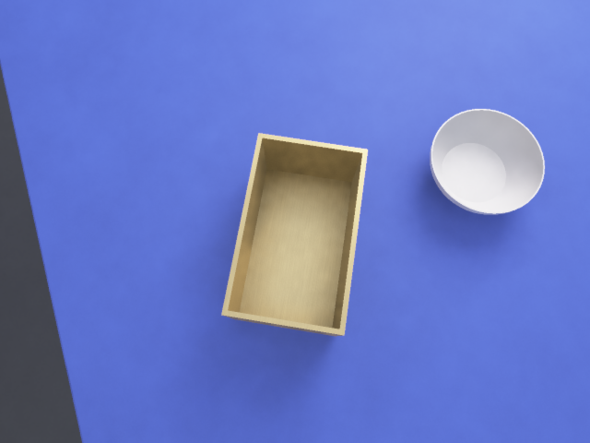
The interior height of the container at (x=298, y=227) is 58 millimeters.
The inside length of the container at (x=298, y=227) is 124 millimeters.
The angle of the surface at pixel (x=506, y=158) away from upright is 49°.
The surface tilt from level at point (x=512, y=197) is 51°.
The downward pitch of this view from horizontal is 75°.
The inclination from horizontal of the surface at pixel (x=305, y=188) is 0°.
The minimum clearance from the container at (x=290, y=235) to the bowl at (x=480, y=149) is 56 millimeters.
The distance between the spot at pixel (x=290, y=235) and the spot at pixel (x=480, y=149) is 181 millimeters.
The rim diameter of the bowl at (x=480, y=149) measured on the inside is 87 millimeters.
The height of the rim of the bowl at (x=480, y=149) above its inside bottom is 27 millimeters.
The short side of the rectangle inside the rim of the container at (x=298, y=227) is 73 millimeters.
